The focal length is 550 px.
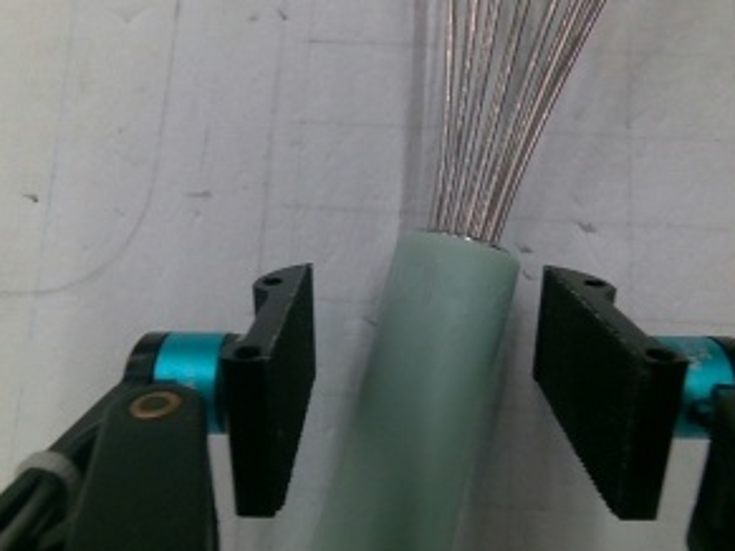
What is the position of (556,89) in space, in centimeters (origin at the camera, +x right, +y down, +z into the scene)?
(4.1, -4.0, 11.8)

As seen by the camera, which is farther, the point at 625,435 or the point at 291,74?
the point at 291,74

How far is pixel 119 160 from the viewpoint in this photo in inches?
4.92

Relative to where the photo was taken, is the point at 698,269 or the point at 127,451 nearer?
the point at 127,451

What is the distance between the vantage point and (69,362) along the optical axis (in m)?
0.12

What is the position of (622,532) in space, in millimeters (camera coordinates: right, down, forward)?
(51, 51, 107)

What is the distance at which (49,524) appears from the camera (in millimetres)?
59

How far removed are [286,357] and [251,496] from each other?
0.76 inches

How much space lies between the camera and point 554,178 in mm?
118

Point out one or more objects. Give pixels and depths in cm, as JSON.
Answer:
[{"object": "pale green handle", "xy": [425, 423], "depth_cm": 8.0}]

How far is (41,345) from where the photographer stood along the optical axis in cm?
12.0

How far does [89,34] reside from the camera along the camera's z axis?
0.13 metres

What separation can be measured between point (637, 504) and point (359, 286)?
0.217 ft

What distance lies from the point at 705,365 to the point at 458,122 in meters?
0.07

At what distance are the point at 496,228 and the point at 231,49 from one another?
0.242 ft

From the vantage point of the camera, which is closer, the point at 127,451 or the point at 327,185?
the point at 127,451

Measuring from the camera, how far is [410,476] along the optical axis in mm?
79

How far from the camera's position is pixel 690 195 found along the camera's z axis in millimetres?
116
